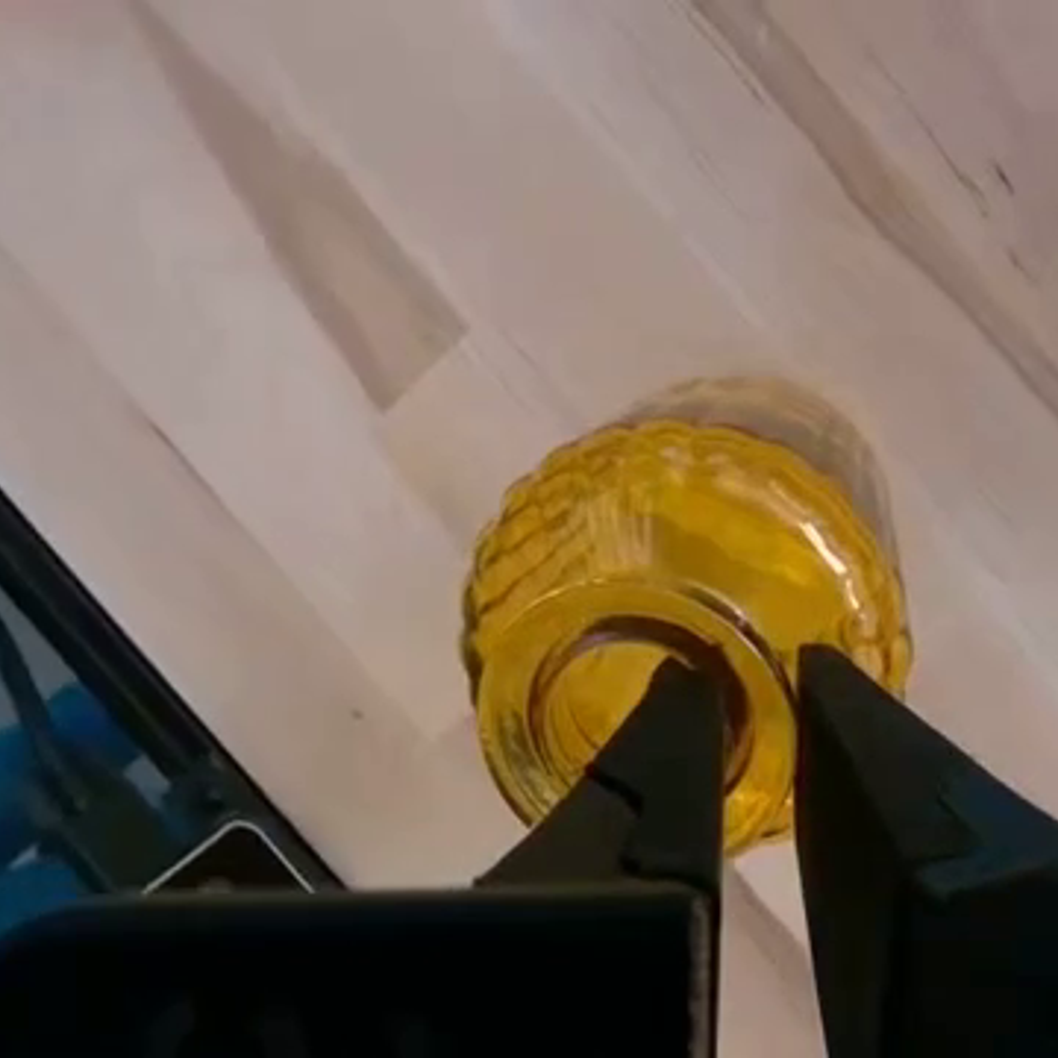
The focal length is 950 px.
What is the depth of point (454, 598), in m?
0.240
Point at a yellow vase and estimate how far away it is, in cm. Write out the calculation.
Pixel: (689, 539)
Endpoints: (465, 658), (899, 585)
Size in pixels = √((899 − 465)² + (658 − 585)²) = 440 px
Real size ≈ 5.6 cm
Depth = focal length × real size / size in pixels = 950 × 5.6 / 440 = 12.1 cm
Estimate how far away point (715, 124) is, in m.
0.203
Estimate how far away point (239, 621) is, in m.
0.254
